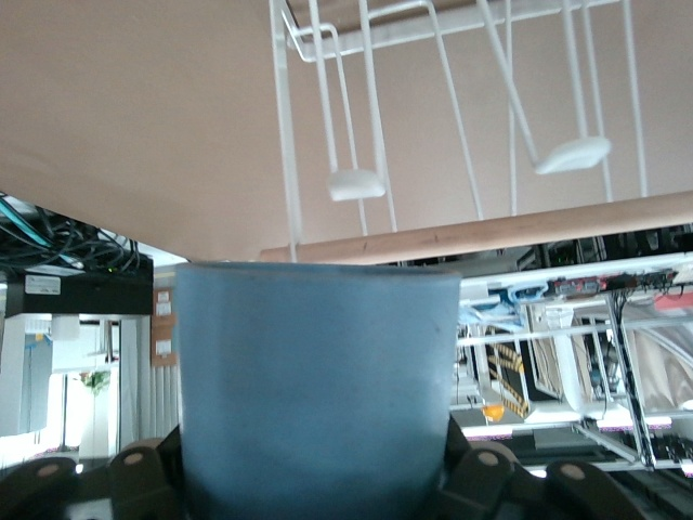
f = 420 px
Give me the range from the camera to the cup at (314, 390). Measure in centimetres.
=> 8.4
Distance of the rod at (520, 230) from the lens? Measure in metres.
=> 0.183
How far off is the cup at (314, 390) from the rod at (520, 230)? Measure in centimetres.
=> 13.5
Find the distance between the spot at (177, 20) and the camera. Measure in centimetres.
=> 26.8
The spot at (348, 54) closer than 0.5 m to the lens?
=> yes
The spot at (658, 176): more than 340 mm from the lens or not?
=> yes
